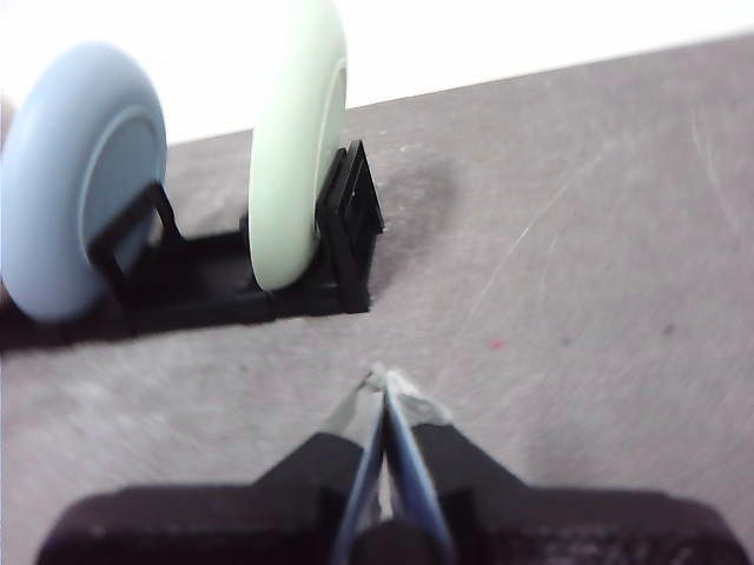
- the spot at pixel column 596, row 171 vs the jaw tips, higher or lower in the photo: higher
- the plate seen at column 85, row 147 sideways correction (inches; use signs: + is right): -7.0
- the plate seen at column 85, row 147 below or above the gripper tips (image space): above
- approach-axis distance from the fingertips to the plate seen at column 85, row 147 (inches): 8.3
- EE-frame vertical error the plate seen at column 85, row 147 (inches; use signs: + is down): -1.2
